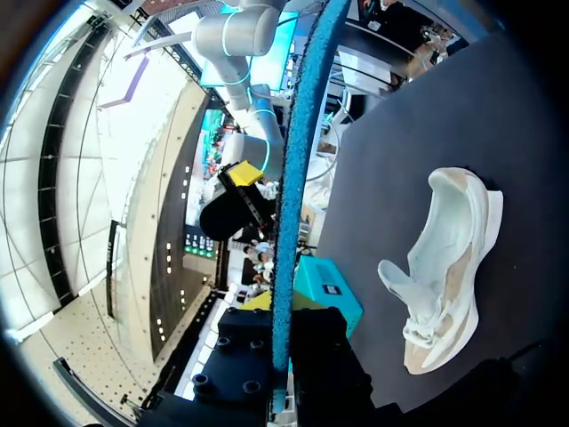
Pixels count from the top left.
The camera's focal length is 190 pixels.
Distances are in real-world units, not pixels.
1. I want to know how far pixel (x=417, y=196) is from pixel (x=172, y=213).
241.3 inches
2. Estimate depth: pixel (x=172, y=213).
203.5 inches
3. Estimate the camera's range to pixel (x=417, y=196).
12.6 inches
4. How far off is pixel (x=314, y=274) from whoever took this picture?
24.1 inches
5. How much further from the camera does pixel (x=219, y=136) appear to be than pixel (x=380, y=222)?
203.6 inches
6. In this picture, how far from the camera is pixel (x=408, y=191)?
14.0 inches
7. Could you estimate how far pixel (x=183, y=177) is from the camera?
212.3 inches
